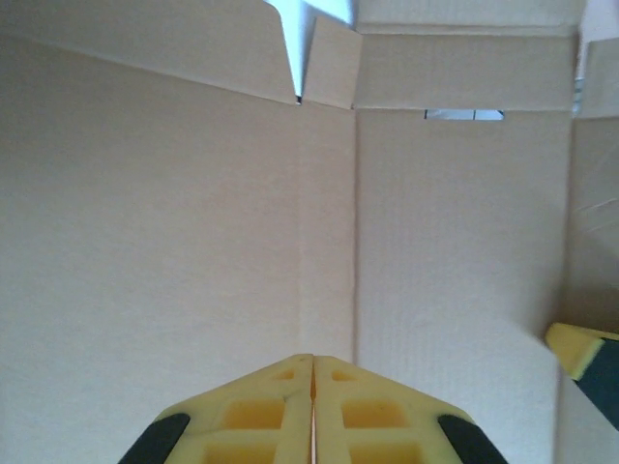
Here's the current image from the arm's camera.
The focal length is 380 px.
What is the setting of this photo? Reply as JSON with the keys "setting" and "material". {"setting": "inside what looks like an open box", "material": "cardboard"}
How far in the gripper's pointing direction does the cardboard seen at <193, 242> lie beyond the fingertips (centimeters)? 10 centimeters
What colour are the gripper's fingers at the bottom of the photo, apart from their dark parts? Yellow
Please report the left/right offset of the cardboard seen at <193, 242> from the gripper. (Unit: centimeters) 6 centimeters to the left
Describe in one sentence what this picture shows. A robot's or hand-held gripper's closed jaws point into what looks like an open cardboard box, with a partly visible object with a dark face at the right edge.
